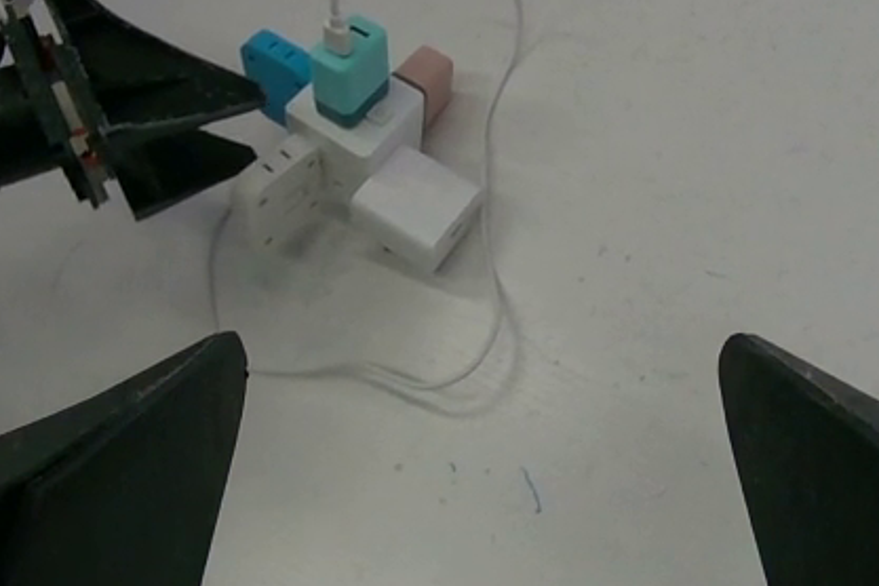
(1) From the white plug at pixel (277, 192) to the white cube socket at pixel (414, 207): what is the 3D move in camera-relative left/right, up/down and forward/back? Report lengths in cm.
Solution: 7.3 centimetres right, 0.7 centimetres down, 1.0 centimetres forward
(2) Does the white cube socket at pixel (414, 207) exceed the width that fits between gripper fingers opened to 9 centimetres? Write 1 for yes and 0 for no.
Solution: 0
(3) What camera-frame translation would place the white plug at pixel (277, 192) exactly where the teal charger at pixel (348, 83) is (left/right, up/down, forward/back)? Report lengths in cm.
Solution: 4.2 centimetres right, 5.5 centimetres up, 1.9 centimetres back
